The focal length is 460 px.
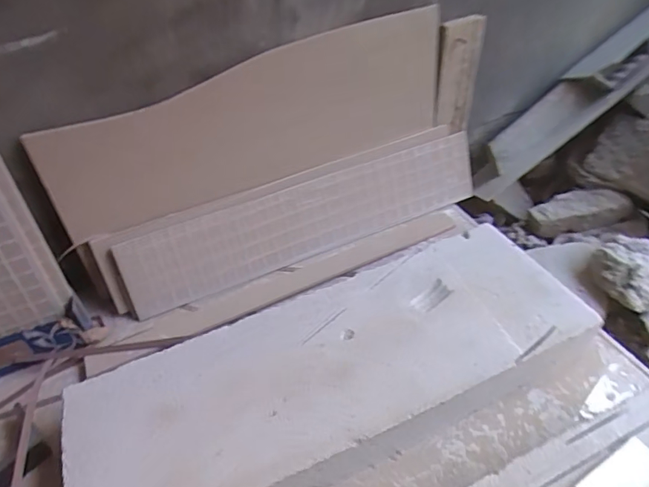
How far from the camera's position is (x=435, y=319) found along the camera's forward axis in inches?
22.54

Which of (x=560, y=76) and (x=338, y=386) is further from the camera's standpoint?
(x=560, y=76)

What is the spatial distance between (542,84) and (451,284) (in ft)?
1.616

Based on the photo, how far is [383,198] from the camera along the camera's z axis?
765 millimetres

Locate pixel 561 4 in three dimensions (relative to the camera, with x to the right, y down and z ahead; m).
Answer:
(0.394, -0.399, 0.785)

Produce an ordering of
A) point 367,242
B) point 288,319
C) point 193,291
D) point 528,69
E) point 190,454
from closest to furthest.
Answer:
1. point 190,454
2. point 288,319
3. point 193,291
4. point 367,242
5. point 528,69

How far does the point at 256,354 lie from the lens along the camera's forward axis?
54.2 centimetres

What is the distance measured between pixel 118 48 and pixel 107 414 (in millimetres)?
426

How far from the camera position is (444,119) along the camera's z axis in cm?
82.0

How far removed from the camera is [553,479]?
1.429 feet

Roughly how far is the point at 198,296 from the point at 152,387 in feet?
0.610

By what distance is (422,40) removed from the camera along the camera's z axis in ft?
2.356

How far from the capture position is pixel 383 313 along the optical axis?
0.576 metres

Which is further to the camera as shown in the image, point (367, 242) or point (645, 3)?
point (645, 3)

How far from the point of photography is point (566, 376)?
0.585m

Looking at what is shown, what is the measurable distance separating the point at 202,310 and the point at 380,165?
1.166 ft

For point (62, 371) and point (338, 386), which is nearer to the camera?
point (338, 386)

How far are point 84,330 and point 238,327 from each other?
0.231 m

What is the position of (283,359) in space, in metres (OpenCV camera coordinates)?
(-0.048, 0.132, 0.538)

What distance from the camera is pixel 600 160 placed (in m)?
0.846

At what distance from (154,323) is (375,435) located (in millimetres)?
361

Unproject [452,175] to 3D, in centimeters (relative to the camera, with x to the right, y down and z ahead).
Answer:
(21.7, -11.7, 80.6)

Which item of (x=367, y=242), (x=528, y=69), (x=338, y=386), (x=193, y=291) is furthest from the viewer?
(x=528, y=69)
